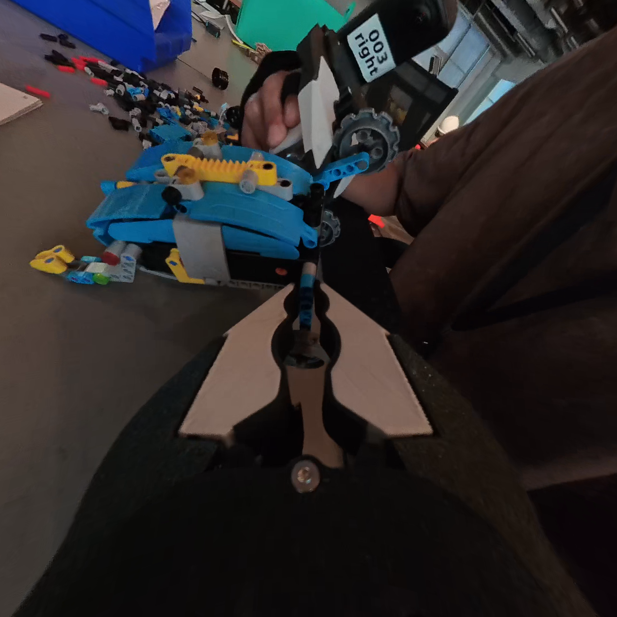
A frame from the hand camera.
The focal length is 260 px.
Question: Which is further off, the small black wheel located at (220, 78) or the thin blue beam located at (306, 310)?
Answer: The small black wheel is further away.

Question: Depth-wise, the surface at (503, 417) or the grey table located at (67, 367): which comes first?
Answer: The grey table located at (67, 367) is nearer the lens.

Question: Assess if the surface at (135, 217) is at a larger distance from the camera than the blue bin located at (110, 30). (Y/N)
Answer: N

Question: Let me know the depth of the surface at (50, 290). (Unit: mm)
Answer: 155 millimetres, roughly.

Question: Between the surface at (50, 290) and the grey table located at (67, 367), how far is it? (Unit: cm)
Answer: The distance is about 5.3 centimetres.

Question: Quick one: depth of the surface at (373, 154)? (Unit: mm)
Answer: The surface at (373, 154) sits about 159 millimetres away.

